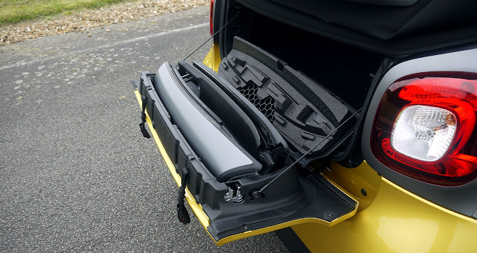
Which is closer to where the photo was taken from, point (441, 147) or the yellow body panel @ (202, 212)?

Point (441, 147), it seems.

nearer the camera? the black textured plastic @ (288, 97) or the black plastic clip @ (181, 200)

The black plastic clip.

quick check: the black plastic trim panel @ (246, 212) or the clear lens on taillight @ (423, 132) closer to cam?

Pretty sure it's the clear lens on taillight.

Depth-wise, which is further back, point (395, 189) or point (296, 196)?

point (296, 196)

What's the camera's distance to the open bootlid?

48.8 inches, roughly.

Find the depth of point (241, 21).

Close to 65.9 inches.

How far apart, point to point, are the black textured plastic @ (288, 97) and the clear lens on taillight @ (423, 132)?

Best guess: 18.4 inches.

